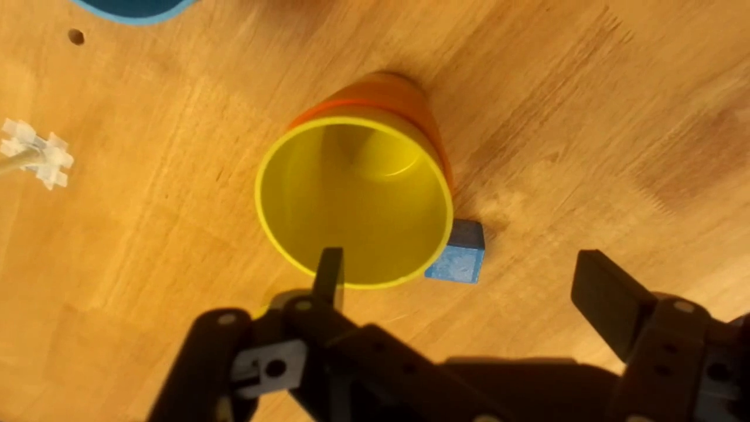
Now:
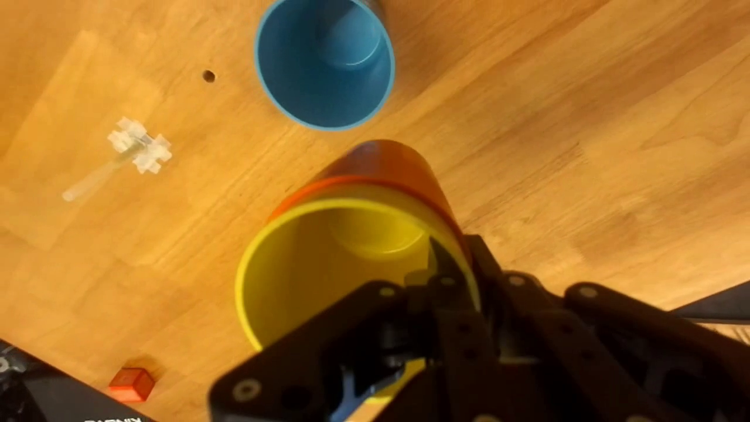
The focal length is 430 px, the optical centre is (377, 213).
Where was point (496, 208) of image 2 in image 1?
[504, 147]
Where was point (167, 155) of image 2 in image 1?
[69, 159]
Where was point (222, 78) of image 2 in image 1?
[91, 35]
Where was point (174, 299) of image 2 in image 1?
[141, 347]
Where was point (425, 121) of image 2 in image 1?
[363, 30]
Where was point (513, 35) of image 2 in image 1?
out of view
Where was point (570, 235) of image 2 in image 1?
[631, 170]
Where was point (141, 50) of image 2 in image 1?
out of view
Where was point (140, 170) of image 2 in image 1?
[48, 185]
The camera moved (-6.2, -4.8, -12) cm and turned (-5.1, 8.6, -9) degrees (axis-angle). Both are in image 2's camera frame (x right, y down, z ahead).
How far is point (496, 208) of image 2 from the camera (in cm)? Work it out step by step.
Same point in image 1: (504, 147)
Lens distortion: small
Without the rotation = (504, 147) rotated by (5.1, -8.6, 9) degrees = (449, 126)
Shift in y = 126 - 208 = -82 px
Pixels from centre = 126 - 213 = -87 px
Depth = (focal length · move down - pixels from centre · move ahead) / shift = (430 · (-4.8) - (-87) · (-12)) / (-82) = (-2064 - 1044) / (-82) = -3108 / (-82) = 37.9 cm
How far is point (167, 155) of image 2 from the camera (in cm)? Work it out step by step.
Same point in image 1: (69, 159)
Lens distortion: small
Without the rotation = (69, 159) rotated by (5.1, -8.6, 9) degrees = (-32, 49)
Shift in x = -32 - 167 = -199 px
Pixels from centre = -32 - 377 = -409 px
Depth = (focal length · move right - pixels from centre · move ahead) / shift = (430 · (-6.2) - (-409) · (-12)) / (-199) = (-2666 - 4908) / (-199) = -7574 / (-199) = 38.1 cm
